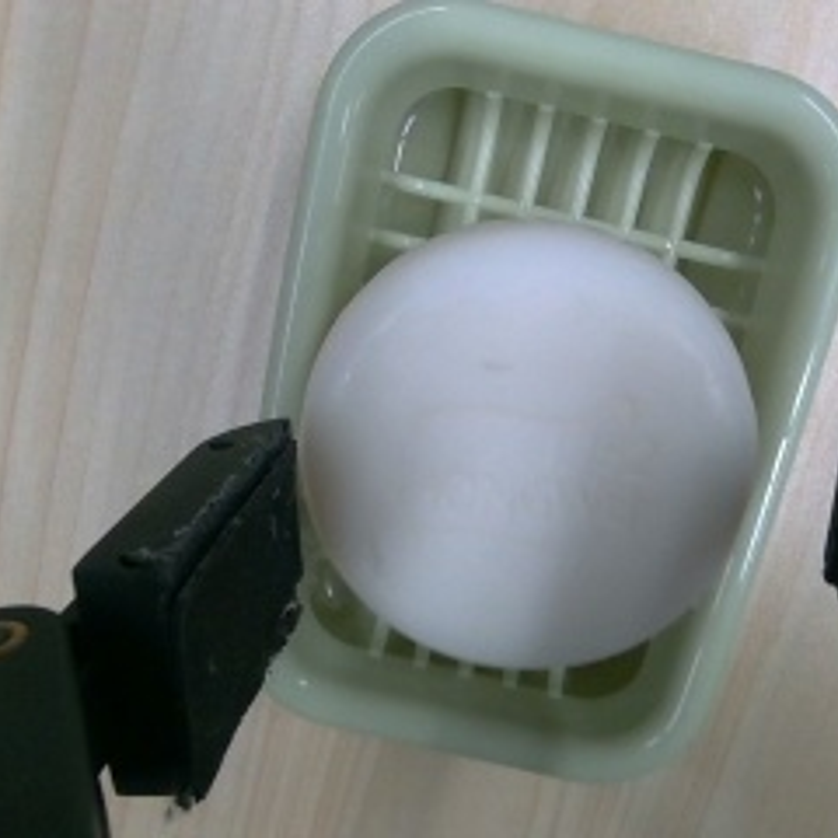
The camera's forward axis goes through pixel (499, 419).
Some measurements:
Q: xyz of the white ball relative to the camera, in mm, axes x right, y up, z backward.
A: (4, -2, -102)
